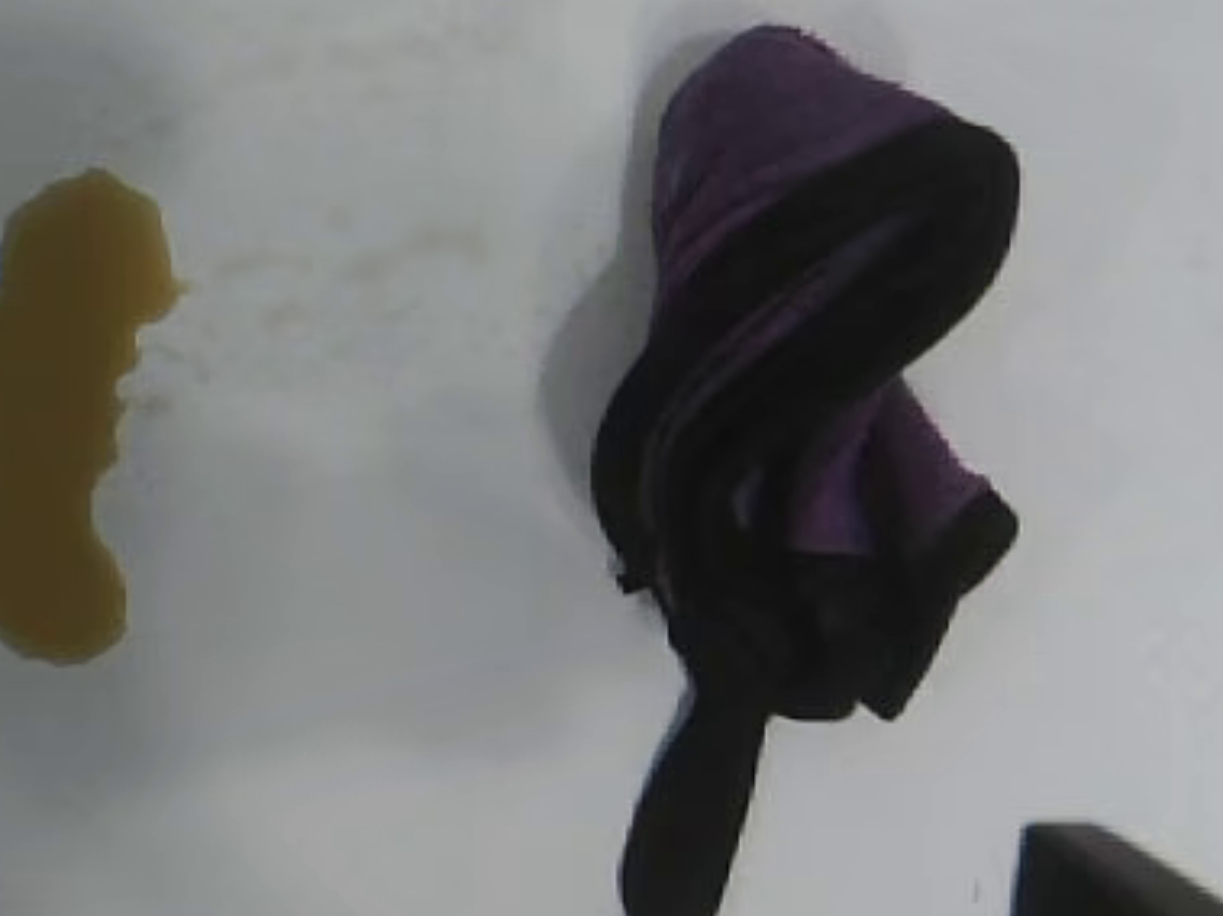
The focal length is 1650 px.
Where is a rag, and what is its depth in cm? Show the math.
Pixel: (788, 485)
Opposite edges: (592, 488), (992, 488)
Size in pixels = 992 - 592 = 400 px
True size ~ 5.7 cm
Depth = focal length * true size / size in pixels = 1650 * 5.7 / 400 = 23.5 cm
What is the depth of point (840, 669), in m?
0.232
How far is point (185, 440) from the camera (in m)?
0.294
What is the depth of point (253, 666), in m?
0.291
